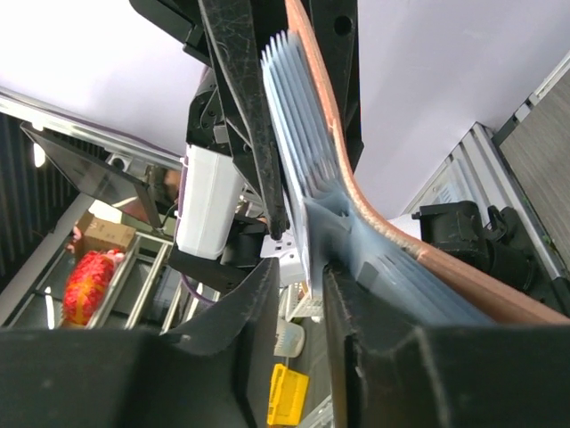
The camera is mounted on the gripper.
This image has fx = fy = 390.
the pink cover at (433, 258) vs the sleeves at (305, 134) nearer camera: The pink cover.
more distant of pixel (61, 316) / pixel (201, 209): Pixel (61, 316).
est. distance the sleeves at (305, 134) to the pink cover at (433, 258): 2.1 in.
